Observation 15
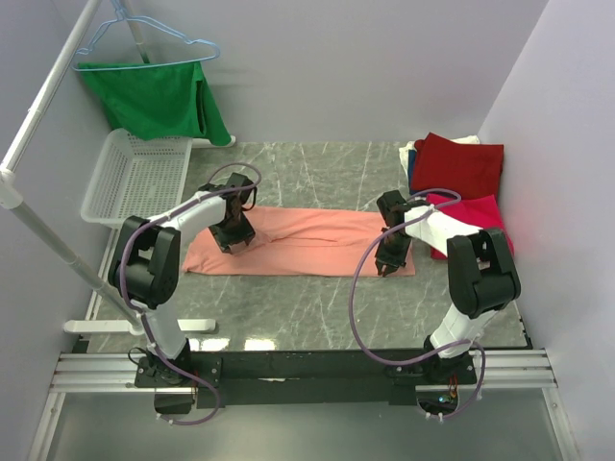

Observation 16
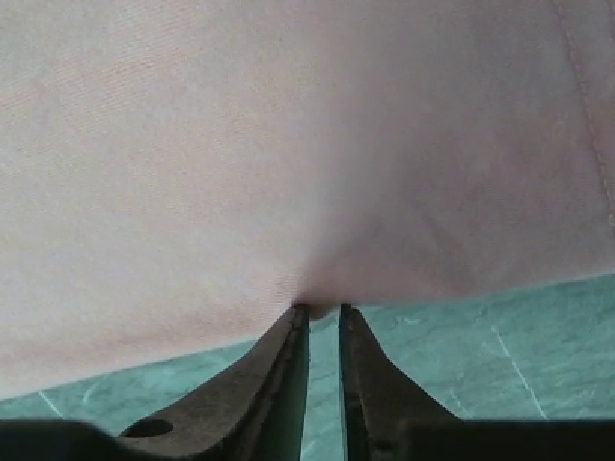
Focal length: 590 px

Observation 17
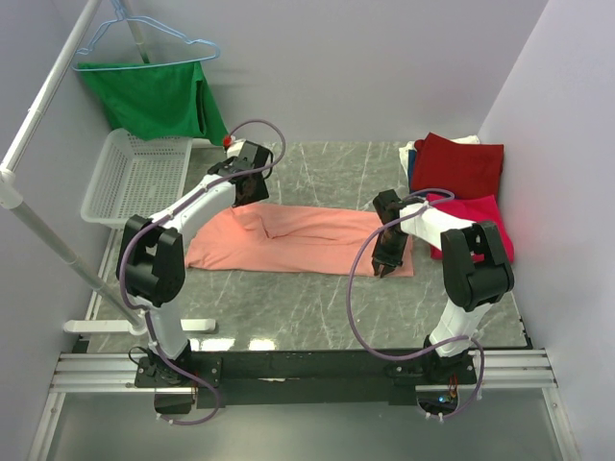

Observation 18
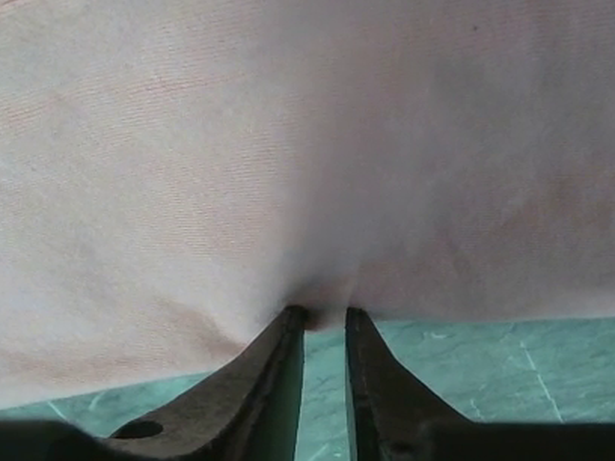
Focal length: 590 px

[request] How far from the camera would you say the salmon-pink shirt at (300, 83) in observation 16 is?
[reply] The range from the camera to the salmon-pink shirt at (300, 83) in observation 16 is 10.9 cm.
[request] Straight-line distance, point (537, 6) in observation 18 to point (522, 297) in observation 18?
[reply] As the crow flies, point (537, 6) in observation 18 to point (522, 297) in observation 18 is 7.1 cm.
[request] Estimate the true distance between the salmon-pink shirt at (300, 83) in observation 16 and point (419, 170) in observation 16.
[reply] The distance of the salmon-pink shirt at (300, 83) in observation 16 from point (419, 170) in observation 16 is about 3.0 cm.
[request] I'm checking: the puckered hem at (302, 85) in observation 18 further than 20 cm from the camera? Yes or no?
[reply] No.
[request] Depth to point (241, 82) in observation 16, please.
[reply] The distance between the lens and point (241, 82) in observation 16 is 11.1 cm.
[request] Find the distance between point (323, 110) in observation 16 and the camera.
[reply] The range from the camera to point (323, 110) in observation 16 is 11.3 cm.
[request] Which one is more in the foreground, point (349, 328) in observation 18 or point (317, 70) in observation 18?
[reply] Point (349, 328) in observation 18 and point (317, 70) in observation 18 differ in depth, and the closer of them is point (317, 70) in observation 18.
